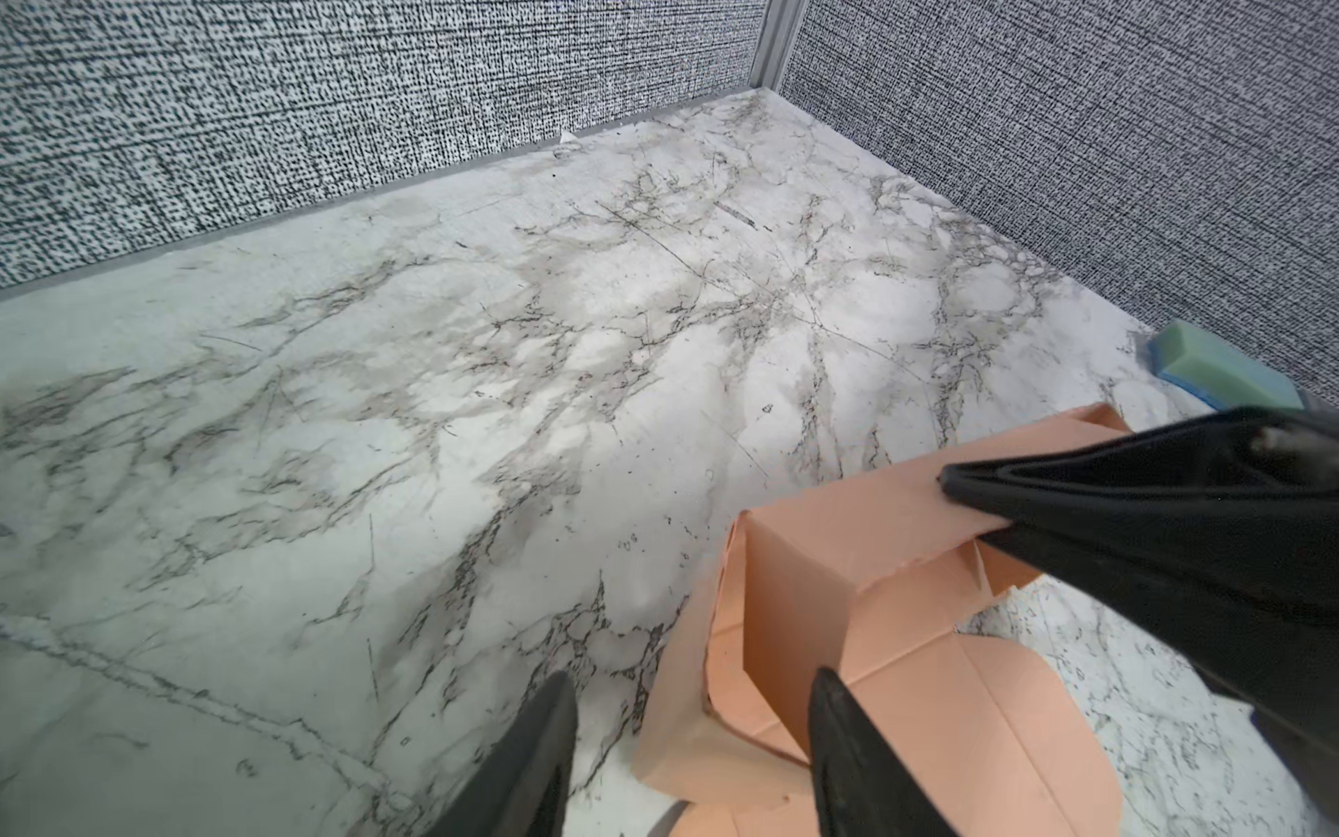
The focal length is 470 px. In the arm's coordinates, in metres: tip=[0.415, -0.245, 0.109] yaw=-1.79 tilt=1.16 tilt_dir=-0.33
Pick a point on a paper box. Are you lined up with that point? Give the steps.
Paper box: at (848, 579)
Spot straight below the gripper: (616, 751)
Error right in the picture ≈ 0.023 m
Error up in the picture ≈ 0.012 m
Picture right, in the arm's axes = (cos(yaw), sin(yaw)) = (cos(-1.79), sin(-1.79)) = (-0.217, -0.976)
Picture up, in the arm's axes = (-sin(yaw), cos(yaw)) = (0.976, -0.217)
Move = error right × picture right + error up × picture up = 0.023 × (-0.217, -0.976) + 0.012 × (0.976, -0.217) = (0.007, -0.025) m
New position = tip + move = (0.415, -0.245) + (0.007, -0.025) = (0.422, -0.270) m
Length of the move = √(0.007² + (-0.025)²) = 0.026 m
Lined up (within 0.02 m)? 0.026 ≥ 0.02, so no
